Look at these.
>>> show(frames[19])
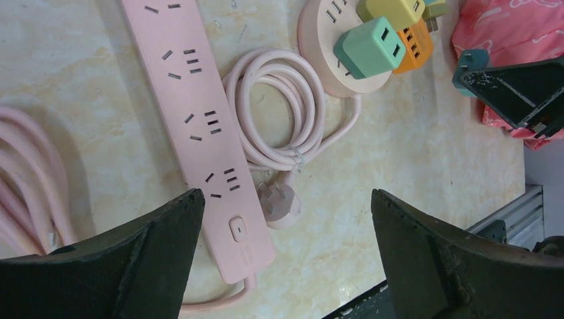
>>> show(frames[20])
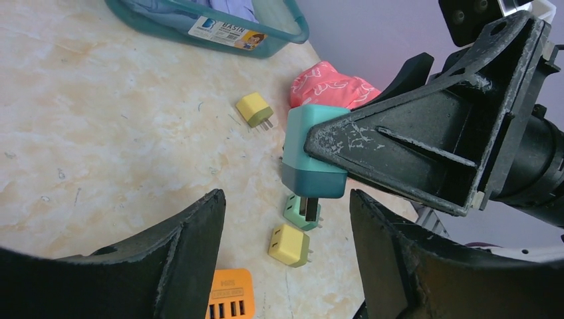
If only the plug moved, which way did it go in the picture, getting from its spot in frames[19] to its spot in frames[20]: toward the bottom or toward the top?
Toward the bottom
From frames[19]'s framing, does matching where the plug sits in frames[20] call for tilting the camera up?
Yes
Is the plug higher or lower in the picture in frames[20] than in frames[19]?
Lower
